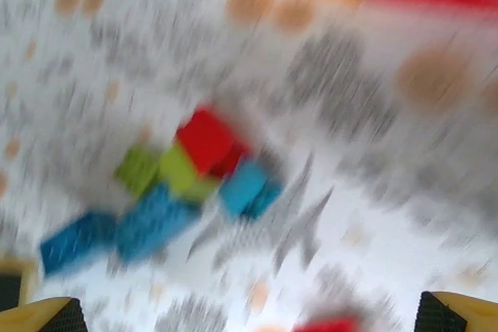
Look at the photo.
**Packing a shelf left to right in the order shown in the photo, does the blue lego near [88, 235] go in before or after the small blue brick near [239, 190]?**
before

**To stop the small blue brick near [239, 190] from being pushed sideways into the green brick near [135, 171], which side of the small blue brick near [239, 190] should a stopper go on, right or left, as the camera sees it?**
left

